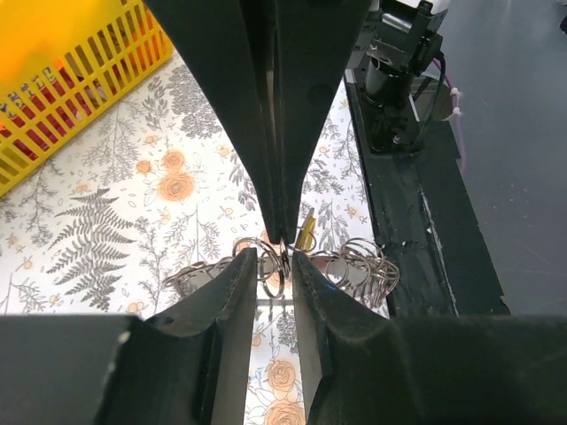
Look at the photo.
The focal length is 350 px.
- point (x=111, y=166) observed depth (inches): 17.8
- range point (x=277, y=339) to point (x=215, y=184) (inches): 7.9
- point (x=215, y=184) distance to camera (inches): 17.2
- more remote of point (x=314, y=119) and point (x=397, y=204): point (x=397, y=204)
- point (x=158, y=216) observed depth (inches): 16.4
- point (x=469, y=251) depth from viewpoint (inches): 15.4
